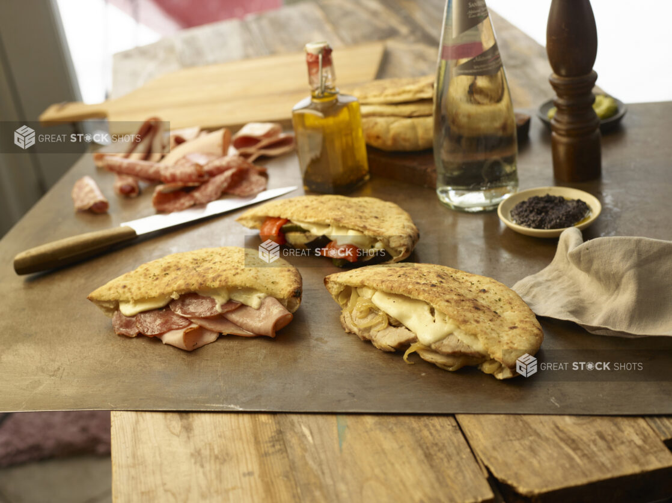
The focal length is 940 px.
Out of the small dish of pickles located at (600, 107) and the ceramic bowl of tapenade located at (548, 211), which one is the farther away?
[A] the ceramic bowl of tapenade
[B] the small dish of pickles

B

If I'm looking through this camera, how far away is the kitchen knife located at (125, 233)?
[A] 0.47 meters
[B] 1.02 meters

B

